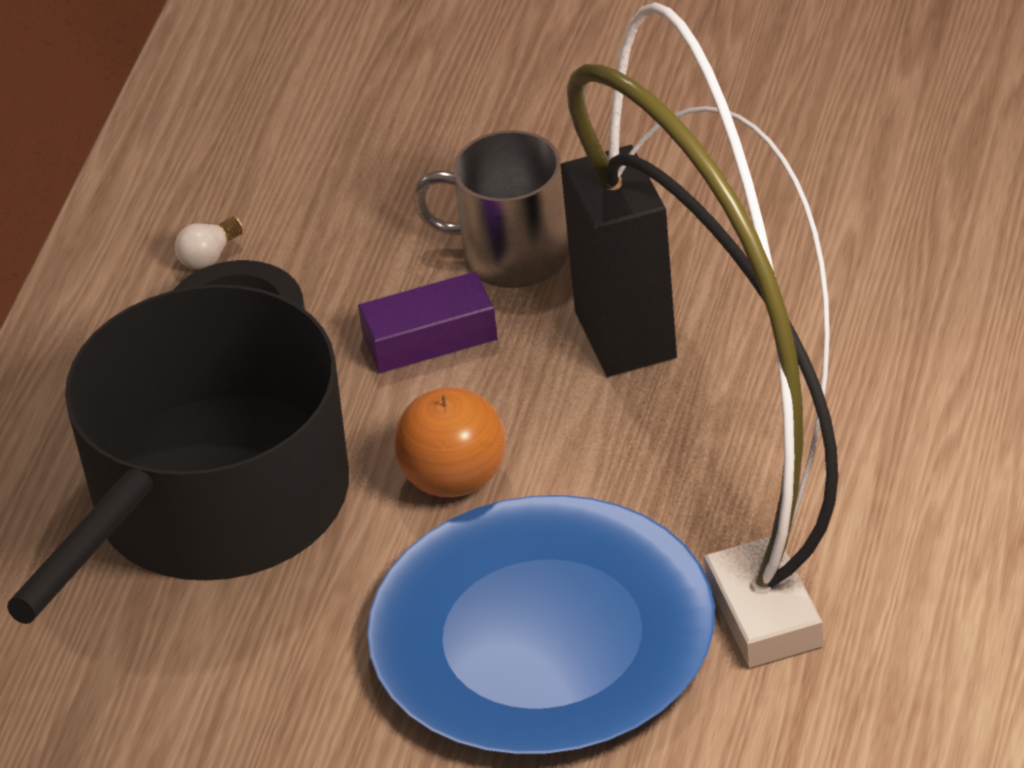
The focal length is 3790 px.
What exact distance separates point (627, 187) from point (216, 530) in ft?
1.314

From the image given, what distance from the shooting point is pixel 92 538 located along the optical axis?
8.727 feet

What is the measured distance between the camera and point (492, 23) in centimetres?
323.7

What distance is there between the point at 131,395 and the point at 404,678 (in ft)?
1.162

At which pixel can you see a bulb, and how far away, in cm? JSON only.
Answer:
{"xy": [205, 242], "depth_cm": 301.8}

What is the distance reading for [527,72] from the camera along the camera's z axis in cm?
318.6

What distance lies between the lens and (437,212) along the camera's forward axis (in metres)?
3.068

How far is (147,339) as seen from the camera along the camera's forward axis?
2.870 metres

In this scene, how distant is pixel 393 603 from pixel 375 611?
0.052 feet

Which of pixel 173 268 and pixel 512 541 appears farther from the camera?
pixel 173 268

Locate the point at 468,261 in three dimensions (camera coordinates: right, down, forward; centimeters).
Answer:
(-3.4, -9.7, 300.7)

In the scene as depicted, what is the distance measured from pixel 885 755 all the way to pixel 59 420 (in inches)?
28.31

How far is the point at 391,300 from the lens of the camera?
9.658 ft

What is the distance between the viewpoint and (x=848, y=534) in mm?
2774

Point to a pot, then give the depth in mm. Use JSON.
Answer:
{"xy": [195, 414], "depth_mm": 2917}

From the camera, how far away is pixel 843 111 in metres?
3.116

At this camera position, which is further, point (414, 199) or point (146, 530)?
point (414, 199)

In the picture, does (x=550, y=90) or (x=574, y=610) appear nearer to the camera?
(x=574, y=610)

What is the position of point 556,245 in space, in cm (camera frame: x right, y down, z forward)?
(3.5, -10.9, 298.7)
